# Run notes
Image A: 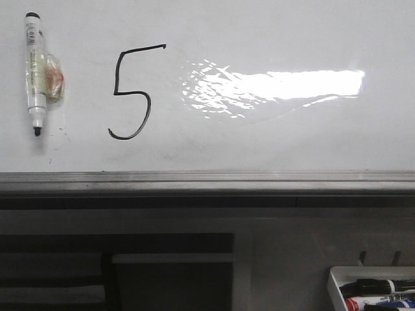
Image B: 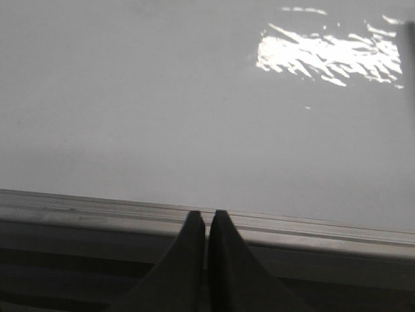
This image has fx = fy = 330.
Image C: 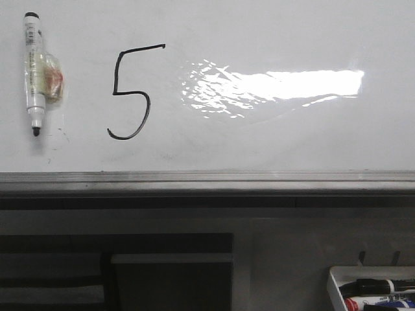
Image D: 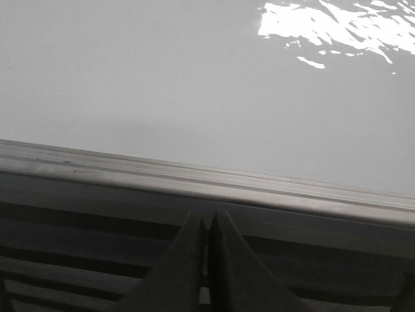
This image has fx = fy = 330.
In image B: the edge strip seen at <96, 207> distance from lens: 21.2 centimetres
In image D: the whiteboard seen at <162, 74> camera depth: 20.3 centimetres
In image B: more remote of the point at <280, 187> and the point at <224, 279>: the point at <280, 187>
